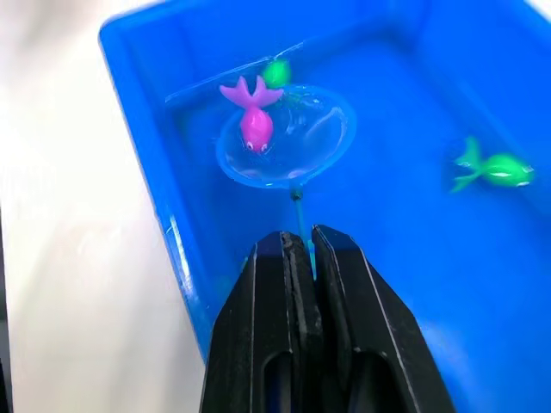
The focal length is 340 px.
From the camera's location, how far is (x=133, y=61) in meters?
0.180

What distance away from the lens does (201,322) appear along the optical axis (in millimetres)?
103

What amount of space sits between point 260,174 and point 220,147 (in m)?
0.027

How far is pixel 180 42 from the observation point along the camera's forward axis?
0.192 m

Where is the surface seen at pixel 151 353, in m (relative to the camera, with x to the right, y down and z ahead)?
(-0.064, 0.077, 0.173)

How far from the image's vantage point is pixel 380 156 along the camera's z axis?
0.196 meters

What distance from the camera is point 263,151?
0.570 feet

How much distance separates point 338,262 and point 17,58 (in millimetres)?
354

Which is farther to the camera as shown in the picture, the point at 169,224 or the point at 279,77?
the point at 279,77

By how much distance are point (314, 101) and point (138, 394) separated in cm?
17.5

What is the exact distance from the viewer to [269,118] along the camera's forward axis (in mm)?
175

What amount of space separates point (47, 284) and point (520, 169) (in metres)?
0.272

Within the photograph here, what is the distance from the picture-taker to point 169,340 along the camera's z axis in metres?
0.175

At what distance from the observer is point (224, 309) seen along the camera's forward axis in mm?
64

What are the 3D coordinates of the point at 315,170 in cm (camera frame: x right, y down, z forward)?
(2.0, -1.7, 16.6)

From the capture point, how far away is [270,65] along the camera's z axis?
0.696 feet

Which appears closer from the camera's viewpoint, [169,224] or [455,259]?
[169,224]

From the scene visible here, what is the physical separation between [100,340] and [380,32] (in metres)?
0.261

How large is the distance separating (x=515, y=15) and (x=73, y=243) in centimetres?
27.2

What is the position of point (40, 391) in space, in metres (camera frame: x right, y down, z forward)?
(-0.121, 0.096, 0.171)
